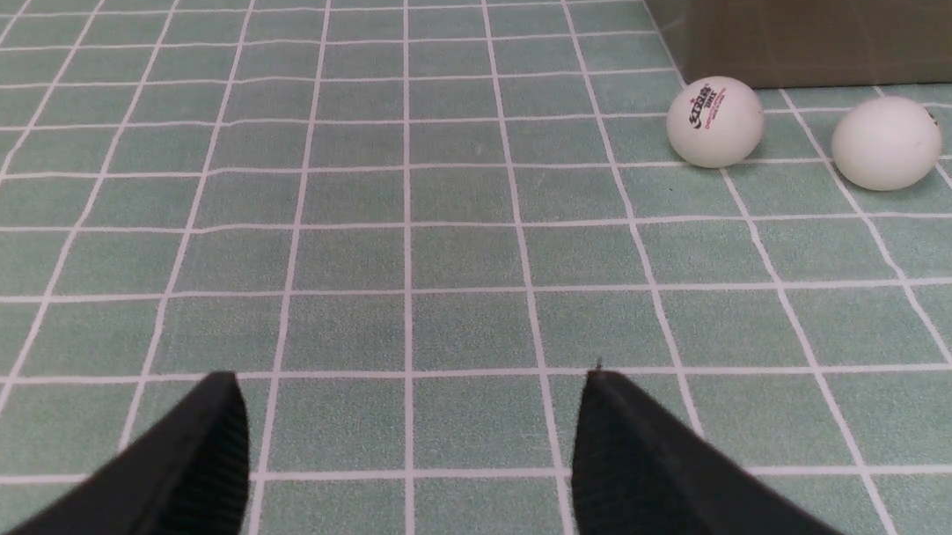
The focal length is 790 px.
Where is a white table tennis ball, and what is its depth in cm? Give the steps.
Location: (889, 134)
Edge pixels: (872, 100), (901, 187)
Size in pixels = sqrt((901 - 872)^2 + (187 - 100)^2) = 92 px
Actual size: about 3.8 cm
Distance from the camera = focal length * actual size / size in pixels = 790 * 3.8 / 92 = 32.6 cm
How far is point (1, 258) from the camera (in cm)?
32.8
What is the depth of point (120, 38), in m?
0.460
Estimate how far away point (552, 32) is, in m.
0.455
